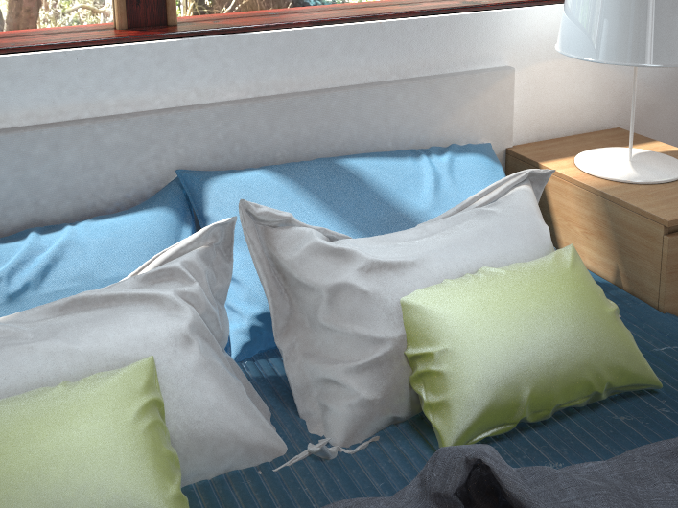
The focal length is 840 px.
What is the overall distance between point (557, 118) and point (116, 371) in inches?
61.5

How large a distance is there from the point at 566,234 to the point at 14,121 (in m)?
1.38

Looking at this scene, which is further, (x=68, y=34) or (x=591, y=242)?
(x=591, y=242)

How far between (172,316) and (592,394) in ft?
2.51

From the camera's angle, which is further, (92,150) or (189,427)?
(92,150)

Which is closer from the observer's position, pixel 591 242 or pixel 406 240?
pixel 406 240

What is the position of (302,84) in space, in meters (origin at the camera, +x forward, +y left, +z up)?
(2.06, 0.09, 0.42)

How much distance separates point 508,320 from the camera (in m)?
1.56

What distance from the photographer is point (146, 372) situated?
56.3 inches

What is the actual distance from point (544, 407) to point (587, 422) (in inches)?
4.1

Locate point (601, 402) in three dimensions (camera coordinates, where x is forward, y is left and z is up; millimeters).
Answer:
(1659, -489, -267)

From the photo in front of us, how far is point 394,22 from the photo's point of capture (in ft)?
6.91

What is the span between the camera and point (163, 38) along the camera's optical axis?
6.19 feet

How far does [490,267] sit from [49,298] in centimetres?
85

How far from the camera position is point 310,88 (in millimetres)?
2075

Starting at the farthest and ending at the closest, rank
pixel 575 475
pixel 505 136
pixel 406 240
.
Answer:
pixel 505 136 → pixel 406 240 → pixel 575 475

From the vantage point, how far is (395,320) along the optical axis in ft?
5.24

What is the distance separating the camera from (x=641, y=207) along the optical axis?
1.95 m

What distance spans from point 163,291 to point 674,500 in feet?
2.84

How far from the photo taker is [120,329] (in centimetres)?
148

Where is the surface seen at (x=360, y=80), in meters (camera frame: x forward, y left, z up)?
(2.13, -0.06, 0.44)

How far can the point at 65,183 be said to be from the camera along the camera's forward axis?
6.13 ft

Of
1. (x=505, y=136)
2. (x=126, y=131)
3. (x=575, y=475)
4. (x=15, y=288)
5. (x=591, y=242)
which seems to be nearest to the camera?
(x=575, y=475)
